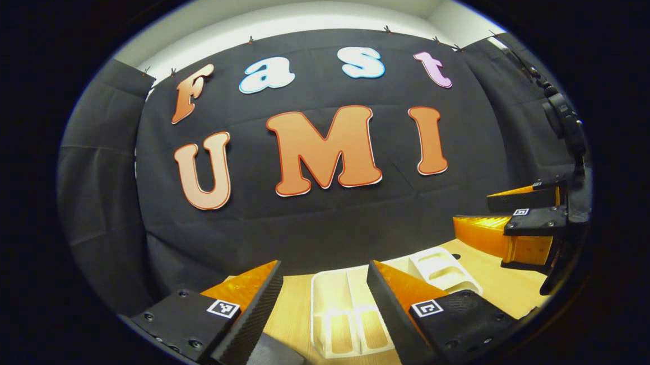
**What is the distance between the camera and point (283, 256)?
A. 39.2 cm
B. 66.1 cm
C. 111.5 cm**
B. 66.1 cm

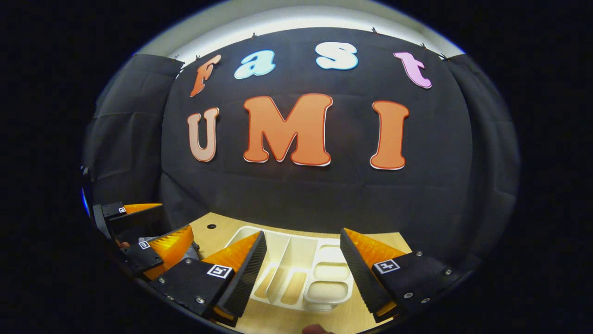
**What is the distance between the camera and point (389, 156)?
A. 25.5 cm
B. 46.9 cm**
B. 46.9 cm

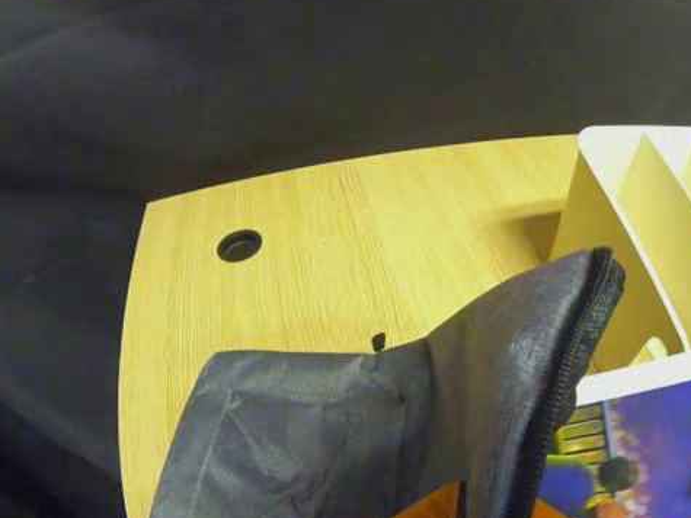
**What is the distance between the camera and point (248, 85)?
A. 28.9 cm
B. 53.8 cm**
B. 53.8 cm

